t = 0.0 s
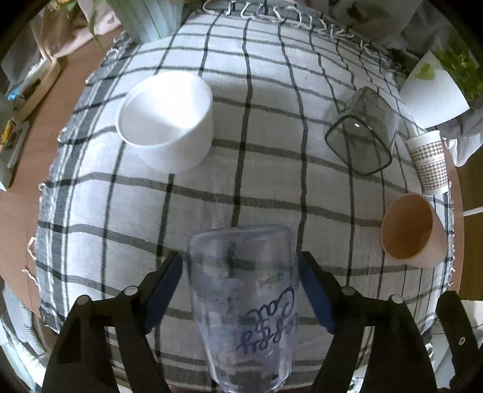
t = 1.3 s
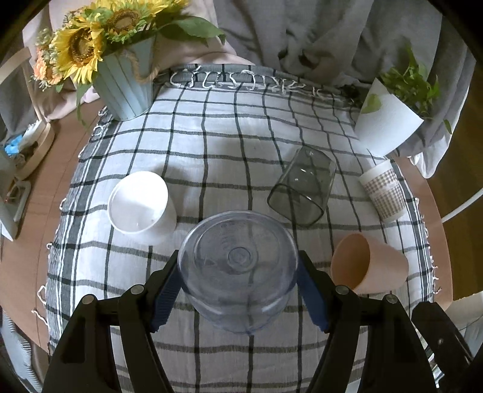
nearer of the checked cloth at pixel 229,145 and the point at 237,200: The point at 237,200
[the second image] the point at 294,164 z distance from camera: 0.216 m
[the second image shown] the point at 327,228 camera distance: 0.241 m
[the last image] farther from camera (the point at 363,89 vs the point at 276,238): The point at 363,89
